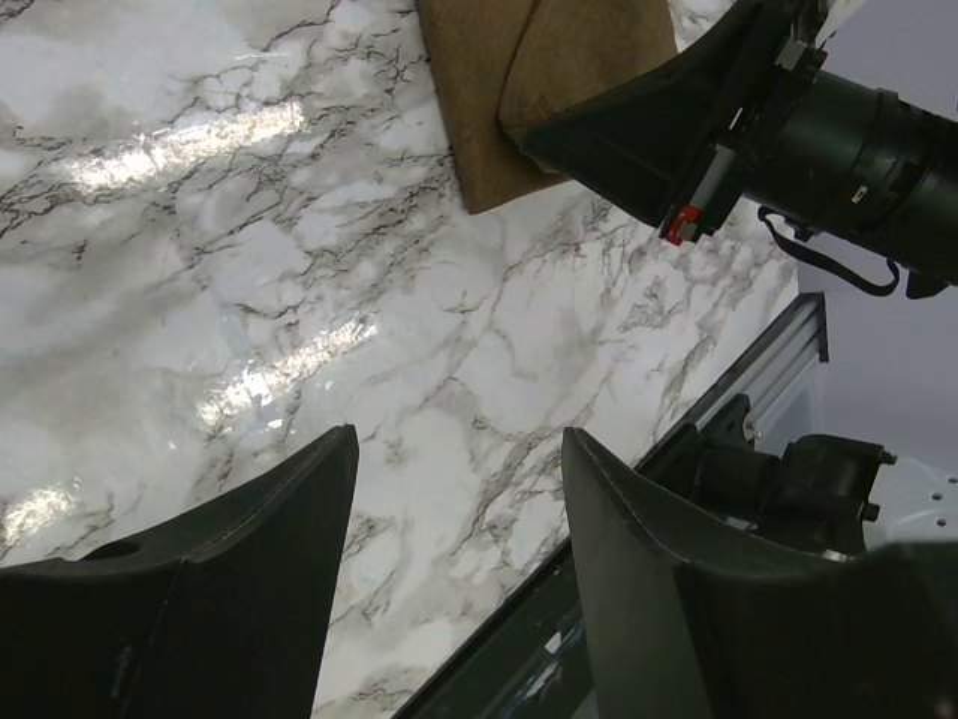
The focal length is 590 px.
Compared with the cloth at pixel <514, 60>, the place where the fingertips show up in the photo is lower.
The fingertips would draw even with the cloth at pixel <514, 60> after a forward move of 25.7 centimeters.
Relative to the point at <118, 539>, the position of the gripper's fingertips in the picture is higher.
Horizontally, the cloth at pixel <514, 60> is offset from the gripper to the right.
